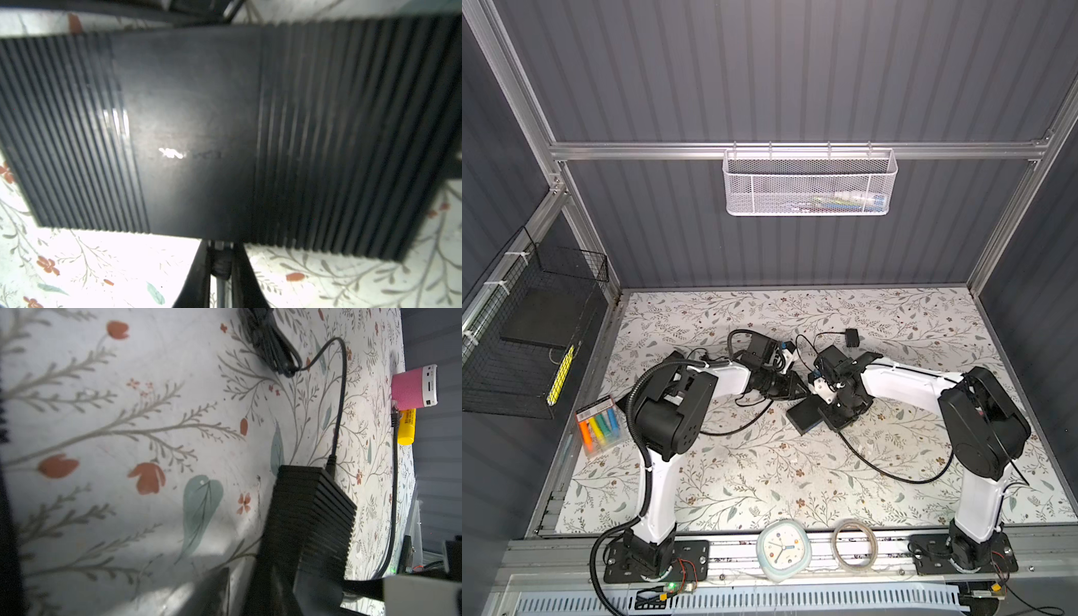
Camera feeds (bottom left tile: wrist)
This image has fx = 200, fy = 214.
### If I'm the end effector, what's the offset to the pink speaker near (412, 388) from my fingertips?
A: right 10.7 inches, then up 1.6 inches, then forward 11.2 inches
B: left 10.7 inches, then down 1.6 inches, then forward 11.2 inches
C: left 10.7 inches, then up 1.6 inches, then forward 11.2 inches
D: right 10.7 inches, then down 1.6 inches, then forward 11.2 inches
A: right 10.7 inches, then up 1.6 inches, then forward 11.2 inches

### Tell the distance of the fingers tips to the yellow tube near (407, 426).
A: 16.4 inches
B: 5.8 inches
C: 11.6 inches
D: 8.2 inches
A: 16.4 inches

